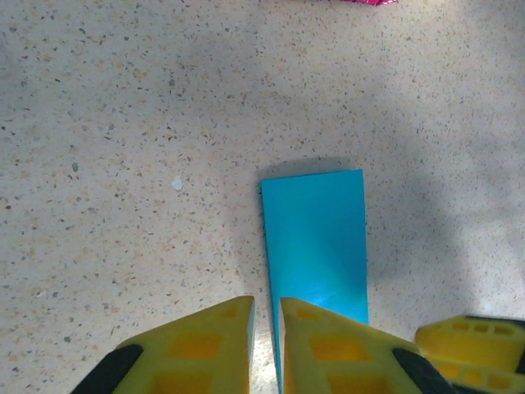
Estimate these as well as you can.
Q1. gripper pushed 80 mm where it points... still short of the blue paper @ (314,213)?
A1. Yep

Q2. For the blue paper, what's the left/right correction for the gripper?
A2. 39 mm right to line up with the blue paper.

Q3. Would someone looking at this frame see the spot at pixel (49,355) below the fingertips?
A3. Yep.

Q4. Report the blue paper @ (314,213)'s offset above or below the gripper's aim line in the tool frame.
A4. For the arm to point straight at the blue paper @ (314,213), its up/down shift in the tool frame is 61 mm down.

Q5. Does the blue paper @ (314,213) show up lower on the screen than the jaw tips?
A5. Nope.

